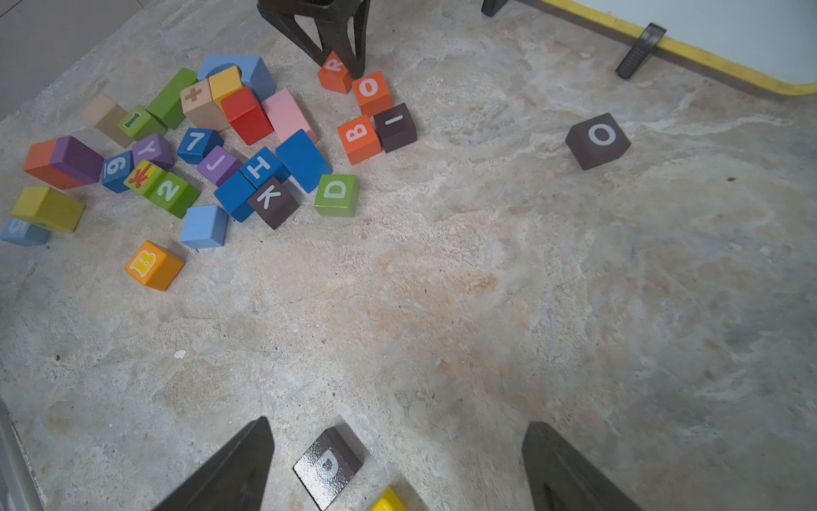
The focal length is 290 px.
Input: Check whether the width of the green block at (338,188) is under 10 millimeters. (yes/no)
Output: no
